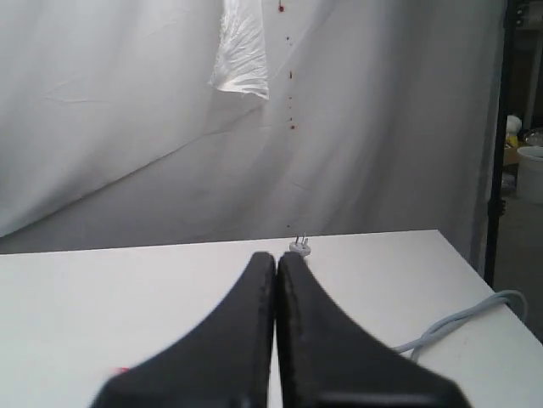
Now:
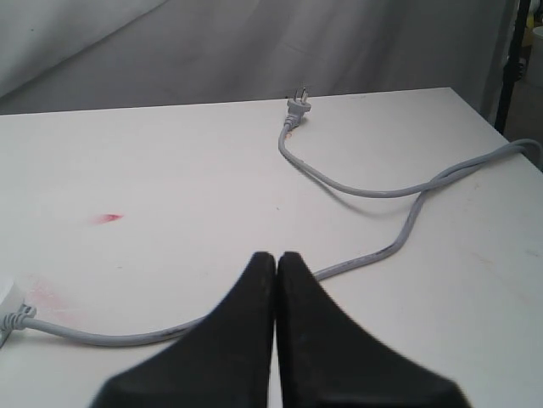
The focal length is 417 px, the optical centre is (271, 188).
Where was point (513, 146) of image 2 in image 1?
[498, 298]
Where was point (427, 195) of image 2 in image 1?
[420, 351]
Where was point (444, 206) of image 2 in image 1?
[436, 363]
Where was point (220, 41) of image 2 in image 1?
[228, 178]
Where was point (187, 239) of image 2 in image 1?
hidden
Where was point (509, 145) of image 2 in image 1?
[494, 297]
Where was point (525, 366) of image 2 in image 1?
out of view
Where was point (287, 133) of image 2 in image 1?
hidden
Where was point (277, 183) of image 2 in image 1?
hidden
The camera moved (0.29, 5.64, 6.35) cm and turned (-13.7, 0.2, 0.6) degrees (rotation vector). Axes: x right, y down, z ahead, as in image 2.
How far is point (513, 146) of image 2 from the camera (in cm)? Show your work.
Match in image 1: (498, 298)
Lens distortion: small
Corrected for the turn = (498, 298) rotated by (13.7, -0.2, -0.6) degrees = (489, 193)
Disparity in y = 193 - 146 = 47 px
Pixels from centre = 193 - 188 = 5 px
Depth = (focal length * move down - pixels from centre * move ahead) / disparity = (417 * 5.64 - 5 * 6.35) / 47 = (2351.88 - 31.75) / 47 = 2320.13 / 47 = 49.4 cm
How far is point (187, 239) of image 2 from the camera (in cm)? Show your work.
Match in image 1: hidden, so can't triangulate
Depth by eye: about 40.7 cm
